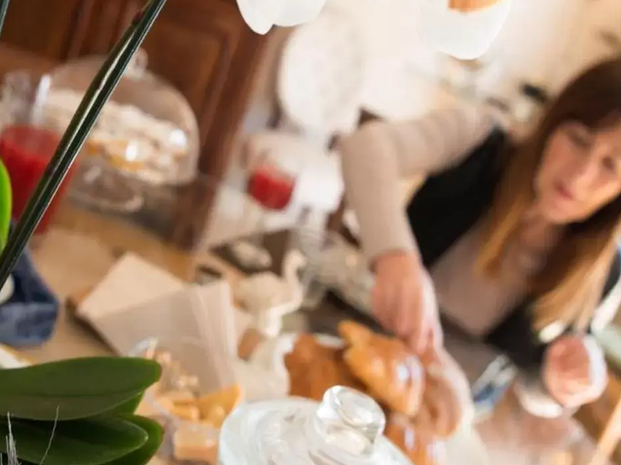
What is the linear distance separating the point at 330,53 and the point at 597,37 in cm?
116

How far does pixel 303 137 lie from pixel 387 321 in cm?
266

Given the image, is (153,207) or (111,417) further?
(153,207)

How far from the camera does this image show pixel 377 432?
23.1 inches

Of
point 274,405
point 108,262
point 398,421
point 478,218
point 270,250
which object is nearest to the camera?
point 274,405

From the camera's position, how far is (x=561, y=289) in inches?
69.6

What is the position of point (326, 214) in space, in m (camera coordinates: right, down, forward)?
(0.05, -0.07, 3.33)

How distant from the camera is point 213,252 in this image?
1.40 m

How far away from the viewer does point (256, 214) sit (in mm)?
1708

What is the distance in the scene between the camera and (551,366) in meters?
1.44

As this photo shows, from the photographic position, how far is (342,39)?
153 inches

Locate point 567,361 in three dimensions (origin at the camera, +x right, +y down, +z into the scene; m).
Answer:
(0.38, 0.19, 1.43)

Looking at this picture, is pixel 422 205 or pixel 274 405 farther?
pixel 422 205

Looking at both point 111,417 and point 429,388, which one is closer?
point 111,417

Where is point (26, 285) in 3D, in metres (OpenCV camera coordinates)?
(-0.30, 0.06, 0.99)

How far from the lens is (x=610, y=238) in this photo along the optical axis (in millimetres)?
1756

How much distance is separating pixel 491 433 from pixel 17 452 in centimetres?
90

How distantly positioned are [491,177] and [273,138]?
6.12ft

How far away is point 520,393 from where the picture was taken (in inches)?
54.9

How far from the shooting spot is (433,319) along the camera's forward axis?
1309mm

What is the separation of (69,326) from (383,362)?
35cm

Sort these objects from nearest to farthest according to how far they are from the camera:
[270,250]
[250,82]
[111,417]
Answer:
[111,417]
[270,250]
[250,82]

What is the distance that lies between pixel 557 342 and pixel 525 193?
372 millimetres
